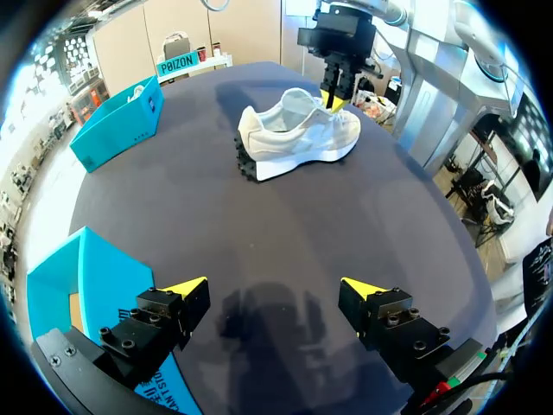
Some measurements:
Operator: how far apart the spot at pixel (205, 174) and the sneaker seen at (298, 139)
In m, please. Round it.
Robot: 0.19 metres
Operator: Can you tell how far the sneaker seen at (298, 139) is from the camera? In m, please. Round it.
Robot: 0.27 metres
Operator: Need to know if the spot at pixel (403, 97) is further from the camera than the spot at pixel (189, 196). True or false?
Robot: true
Operator: how far the spot at pixel (403, 97) from the spot at pixel (271, 347)
In m, please. Round it.
Robot: 0.99 metres
